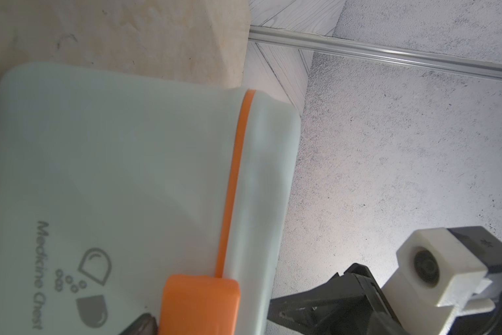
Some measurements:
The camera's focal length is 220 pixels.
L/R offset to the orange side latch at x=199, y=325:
left: 0.023m
